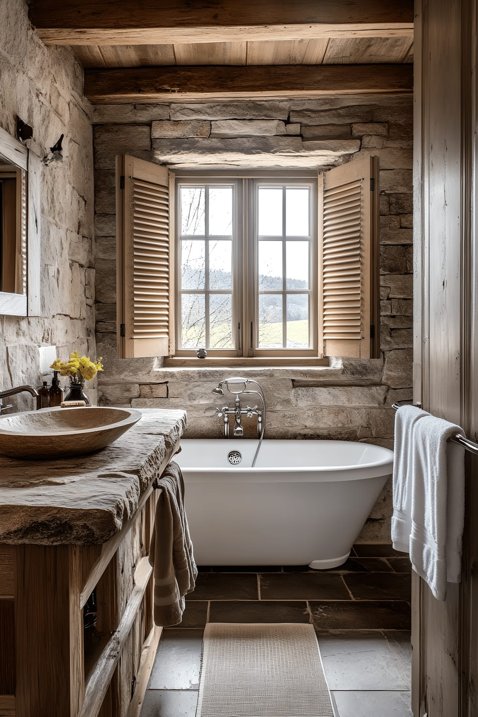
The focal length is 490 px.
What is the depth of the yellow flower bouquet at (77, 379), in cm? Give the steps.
Opposite edges: (75, 351), (75, 400)
True span ~ 21.7 cm
Span in the image = 400 - 351 = 49 px
Depth = focal length * true span / span in the image = 490 * 21.7 / 49 = 217.0 cm
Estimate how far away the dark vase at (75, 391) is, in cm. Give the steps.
Opposite edges: (64, 400), (89, 400)
True span ~ 10.9 cm
Span in the image = 89 - 64 = 25 px
Depth = focal length * true span / span in the image = 490 * 10.9 / 25 = 213.6 cm
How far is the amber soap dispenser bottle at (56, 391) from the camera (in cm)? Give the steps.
Opposite edges: (55, 370), (55, 406)
True span ~ 15.2 cm
Span in the image = 406 - 370 = 36 px
Depth = focal length * true span / span in the image = 490 * 15.2 / 36 = 206.9 cm
